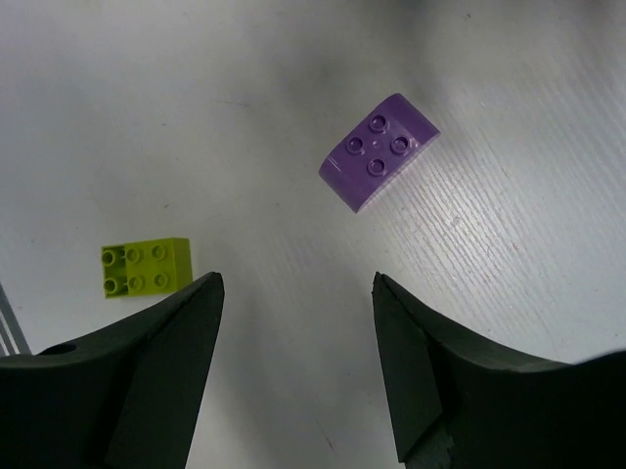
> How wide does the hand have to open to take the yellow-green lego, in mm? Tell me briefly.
It measures about 31 mm.
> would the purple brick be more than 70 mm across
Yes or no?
no
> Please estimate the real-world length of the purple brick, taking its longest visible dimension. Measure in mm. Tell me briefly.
It measures roughly 60 mm.
